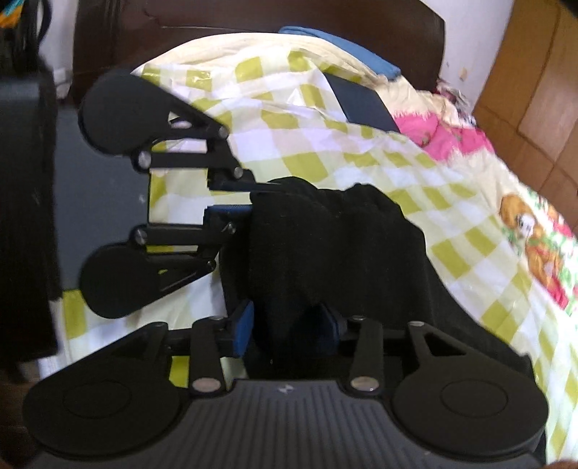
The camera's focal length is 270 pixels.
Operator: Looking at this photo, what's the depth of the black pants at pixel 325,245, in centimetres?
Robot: ~16 cm
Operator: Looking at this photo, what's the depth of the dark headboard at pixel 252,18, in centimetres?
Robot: ~57 cm
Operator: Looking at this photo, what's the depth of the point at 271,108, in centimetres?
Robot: ~42 cm
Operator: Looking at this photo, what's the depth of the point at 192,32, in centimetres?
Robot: ~54 cm
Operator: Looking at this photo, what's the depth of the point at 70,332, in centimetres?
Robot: ~17 cm
